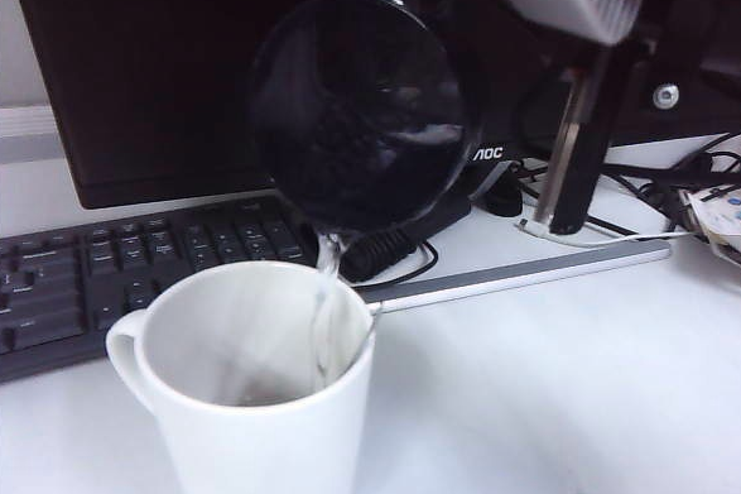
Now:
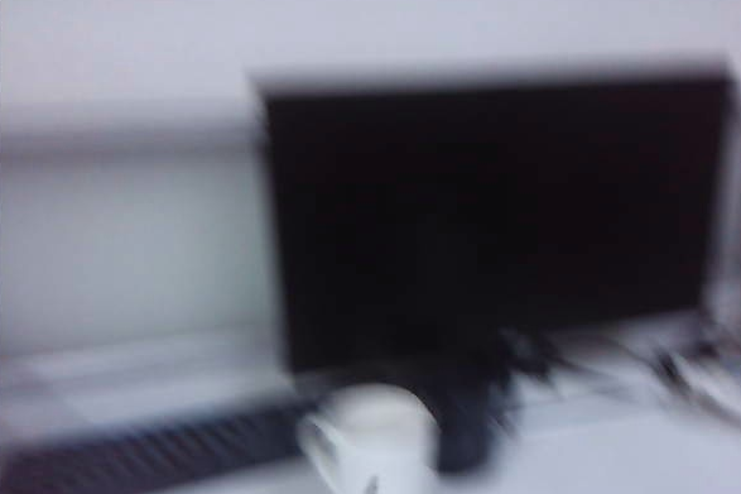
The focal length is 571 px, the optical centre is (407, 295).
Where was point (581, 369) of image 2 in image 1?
hidden
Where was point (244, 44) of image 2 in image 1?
out of view
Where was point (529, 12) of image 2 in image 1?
out of view
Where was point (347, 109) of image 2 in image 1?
out of view
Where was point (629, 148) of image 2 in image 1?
out of view
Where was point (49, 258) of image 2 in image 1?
out of view
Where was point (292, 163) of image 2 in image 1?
out of view
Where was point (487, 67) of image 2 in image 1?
out of view
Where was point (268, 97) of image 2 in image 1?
out of view
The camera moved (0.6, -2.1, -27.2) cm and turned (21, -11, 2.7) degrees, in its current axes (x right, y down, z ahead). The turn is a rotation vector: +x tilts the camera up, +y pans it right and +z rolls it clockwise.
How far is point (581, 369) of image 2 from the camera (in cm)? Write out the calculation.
In image 1: hidden, so can't triangulate
Depth by eye ≈ 82.9 cm
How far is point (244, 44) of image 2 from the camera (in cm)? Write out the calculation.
In image 1: out of view, so can't triangulate
Depth by eye ≈ 60.0 cm
